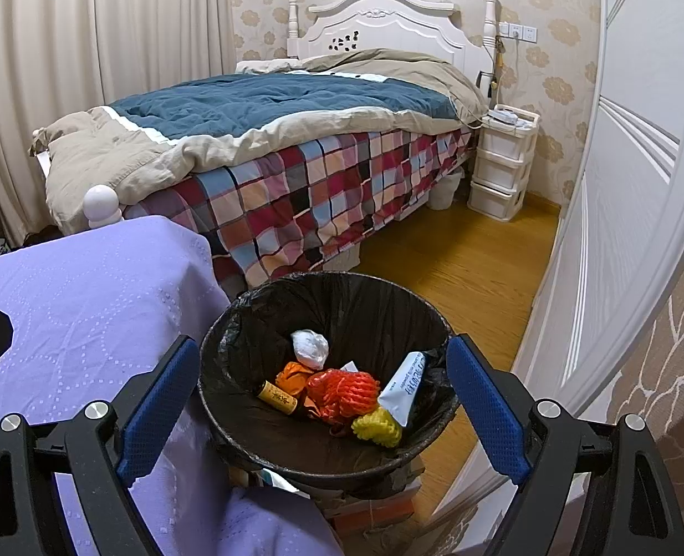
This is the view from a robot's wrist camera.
Which of pixel (107,178) or pixel (234,129) is the shorter distance from the camera? Answer: It looks like pixel (107,178) is nearer.
Tell me the distance from the viewpoint to pixel (147,516). A rough figure will do. Answer: Estimated at 0.14 m.
Estimate the distance from the camera to pixel (134,403). A rough figure will do. Answer: The depth is 0.07 m.
How far off is pixel (330,77) from whoever took this picture? A rough figure will do. Answer: About 1.47 m.
How much distance separates the camera from pixel (284,373)? A rough figure will do. Answer: Roughly 0.42 m from the viewpoint.
Work out how far pixel (173,104) is from the camera's viewpoint. A rough figure will do. Answer: 0.93 m or so.
